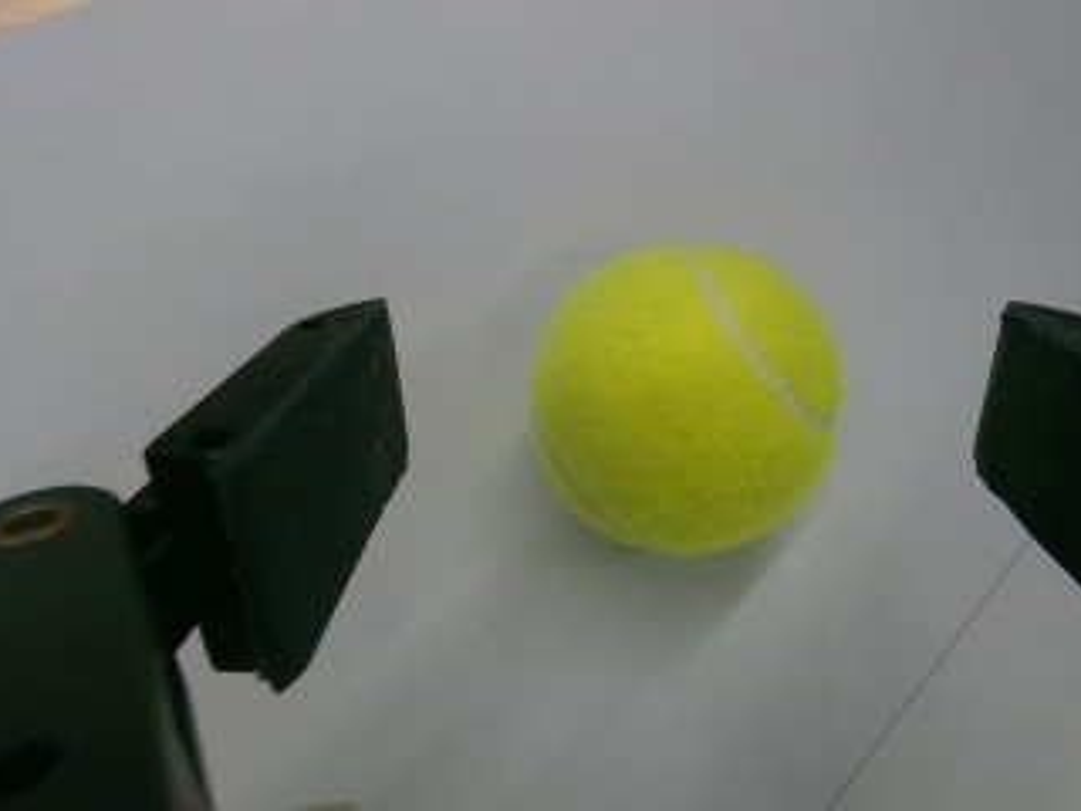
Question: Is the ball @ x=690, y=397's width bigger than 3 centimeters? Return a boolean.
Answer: True

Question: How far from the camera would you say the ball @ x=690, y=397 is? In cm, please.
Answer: 13.3 centimeters

